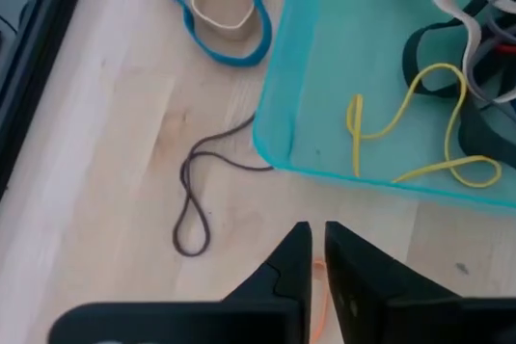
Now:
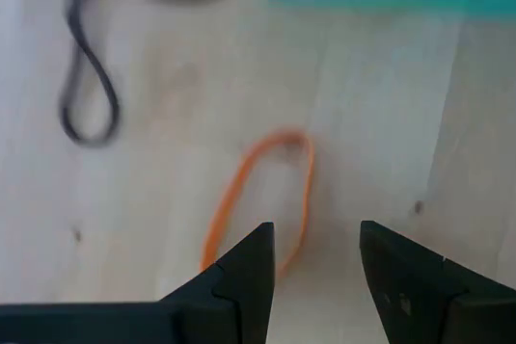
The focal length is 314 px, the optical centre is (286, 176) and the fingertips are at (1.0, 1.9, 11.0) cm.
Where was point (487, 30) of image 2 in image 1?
[432, 208]
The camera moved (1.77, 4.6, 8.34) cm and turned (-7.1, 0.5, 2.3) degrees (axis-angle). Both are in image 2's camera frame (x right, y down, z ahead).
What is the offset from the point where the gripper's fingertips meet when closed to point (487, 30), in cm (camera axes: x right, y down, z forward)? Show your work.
Same point in image 1: (432, 208)
Lens distortion: small
Without the rotation = (432, 208) rotated by (7.1, -0.5, -2.3) degrees = (429, 163)
Parallax in y = 163 − 30 = 133 px
Pixels from centre = 163 − 176 = -13 px
Depth = (focal length × move down − pixels from centre × move ahead) / parallax = (314 × 4.6 − (-13) × 8.34) / 133 = (1444.4 − (-108.42)) / 133 = 1552.82 / 133 = 11.7 cm
Right of the camera = (x − centre x) × depth / focal length = (487 − 286) × 11.7 / 314 = 7.5 cm
Down from the camera = (y − centre y) × depth / focal length = (30 − 176) × 11.7 / 314 = -5.4 cm
Offset = (right, down, depth) − fingertips = (7.5, -5.4, 11.7) − (1.0, 1.9, 11.0) = (6.5, -7.3, 0.7) cm
Would closing now pinch that exact spot? no
